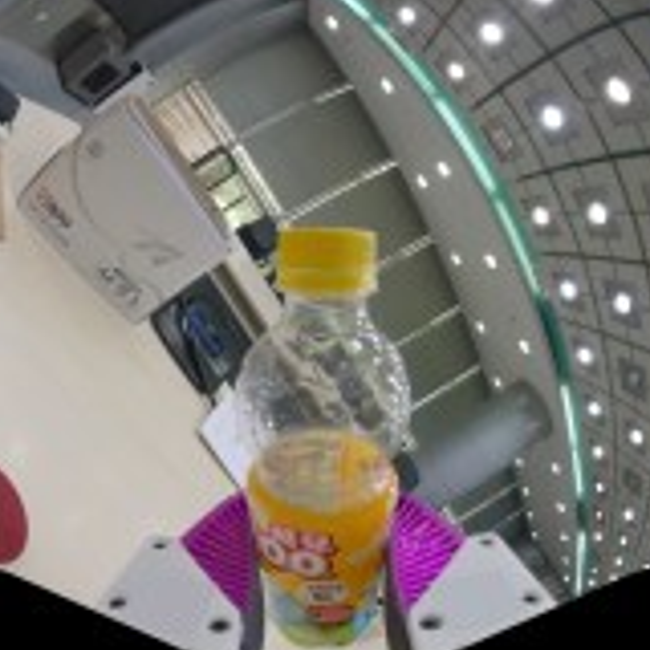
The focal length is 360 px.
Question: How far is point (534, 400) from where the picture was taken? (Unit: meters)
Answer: About 4.38 m from the camera.

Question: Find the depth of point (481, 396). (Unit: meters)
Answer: The camera is 6.70 m from point (481, 396).

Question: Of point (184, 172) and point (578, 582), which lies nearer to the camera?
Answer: Point (184, 172) is nearer the lens.

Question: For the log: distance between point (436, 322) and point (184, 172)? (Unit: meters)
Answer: Close to 5.83 m.

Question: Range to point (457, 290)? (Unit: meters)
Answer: Roughly 5.72 m from the viewpoint.

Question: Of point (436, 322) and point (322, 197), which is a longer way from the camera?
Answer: Point (436, 322) is farther.

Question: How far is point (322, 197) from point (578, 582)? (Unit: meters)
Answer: Approximately 9.08 m.

